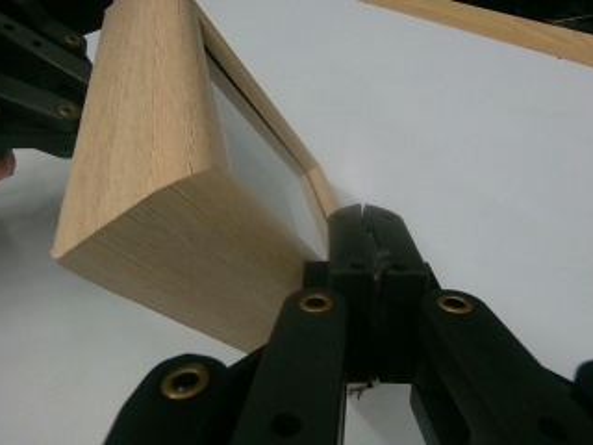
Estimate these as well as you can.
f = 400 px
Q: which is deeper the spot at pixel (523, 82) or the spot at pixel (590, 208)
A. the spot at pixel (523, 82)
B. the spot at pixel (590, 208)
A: A
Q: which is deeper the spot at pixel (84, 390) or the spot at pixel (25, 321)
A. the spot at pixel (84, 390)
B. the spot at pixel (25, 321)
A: B
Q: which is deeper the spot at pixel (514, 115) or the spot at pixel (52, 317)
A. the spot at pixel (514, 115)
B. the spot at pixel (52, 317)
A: A
